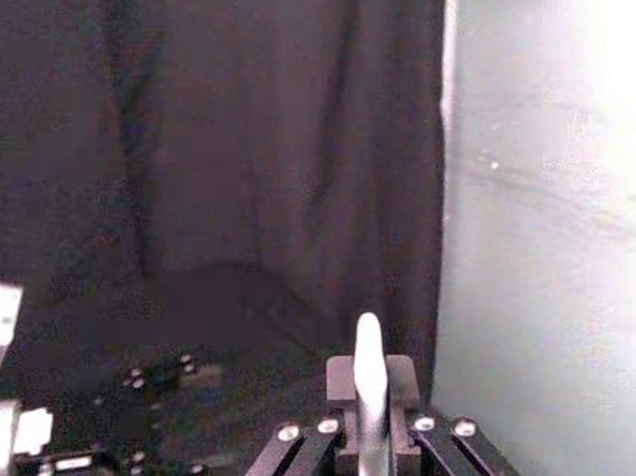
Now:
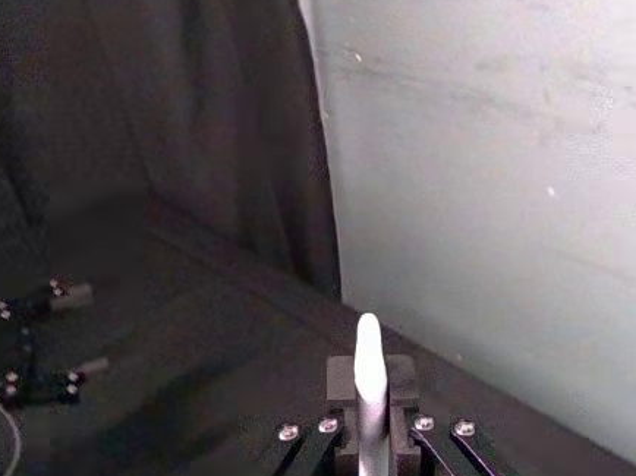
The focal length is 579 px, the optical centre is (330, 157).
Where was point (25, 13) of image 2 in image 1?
[185, 78]
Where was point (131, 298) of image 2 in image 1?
[238, 376]
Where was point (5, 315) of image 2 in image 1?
[137, 384]
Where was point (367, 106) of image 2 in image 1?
[494, 215]
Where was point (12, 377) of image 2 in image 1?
[138, 456]
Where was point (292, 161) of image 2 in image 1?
[405, 258]
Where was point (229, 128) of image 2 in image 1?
[348, 214]
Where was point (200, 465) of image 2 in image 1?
out of view
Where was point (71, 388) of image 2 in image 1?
out of view
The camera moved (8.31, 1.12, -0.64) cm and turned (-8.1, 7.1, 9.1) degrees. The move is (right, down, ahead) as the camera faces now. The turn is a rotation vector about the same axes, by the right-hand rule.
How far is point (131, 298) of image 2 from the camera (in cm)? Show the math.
Match in image 1: (238, 376)
Lens distortion: small
Corrected for the turn = (238, 376) rotated by (8.1, -7.1, -9.1) degrees = (198, 308)
Shift in x = 198 - 131 = 67 px
Pixels from centre = 198 - 330 = -132 px
Depth = (focal length × move right - pixels from centre × move ahead) / shift = (579 × 8.31 - (-132) × (-0.64)) / 67 = (4811.49 - 84.48) / 67 = 4727.01 / 67 = 70.6 cm
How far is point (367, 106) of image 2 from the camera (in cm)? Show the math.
Match in image 1: (494, 215)
Lens distortion: small
Corrected for the turn = (494, 215) rotated by (8.1, -7.1, -9.1) degrees = (419, 112)
Shift in x = 419 - 367 = 52 px
Pixels from centre = 419 - 330 = 89 px
Depth = (focal length × move right - pixels from centre × move ahead) / shift = (579 × 8.31 - 89 × (-0.64)) / 52 = (4811.49 - (-56.96)) / 52 = 4868.45 / 52 = 93.6 cm
